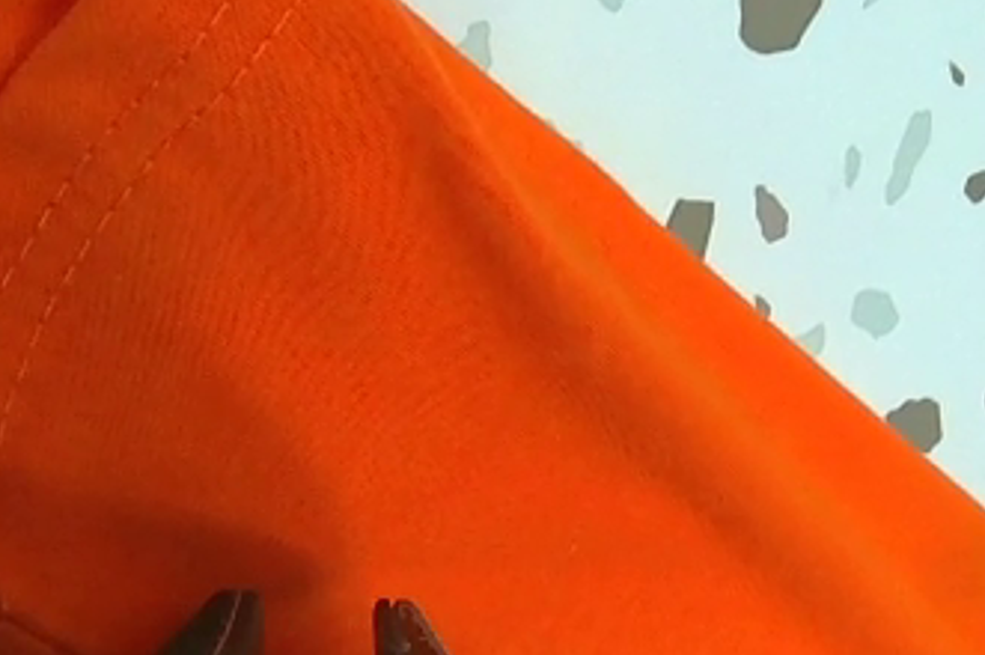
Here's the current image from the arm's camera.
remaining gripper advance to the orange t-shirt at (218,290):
2.4 centimetres.
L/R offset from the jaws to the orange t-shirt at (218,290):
Left by 1.1 centimetres.
